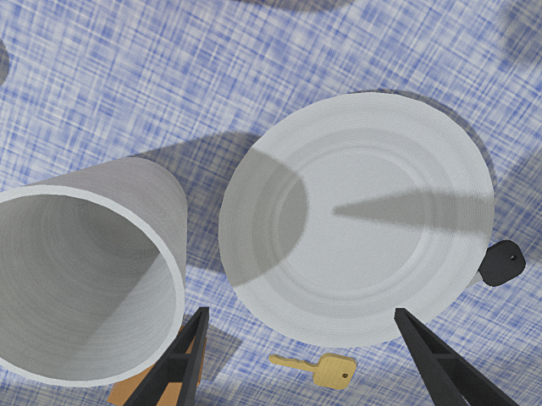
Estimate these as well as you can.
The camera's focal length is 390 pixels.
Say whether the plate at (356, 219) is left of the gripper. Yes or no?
no
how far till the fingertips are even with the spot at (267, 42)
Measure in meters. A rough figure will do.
0.10 meters
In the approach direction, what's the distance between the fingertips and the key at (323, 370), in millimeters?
99 millimeters
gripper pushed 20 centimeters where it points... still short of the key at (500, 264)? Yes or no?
no
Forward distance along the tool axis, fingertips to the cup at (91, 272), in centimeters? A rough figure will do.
7 centimeters
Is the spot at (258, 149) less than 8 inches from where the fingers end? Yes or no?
yes
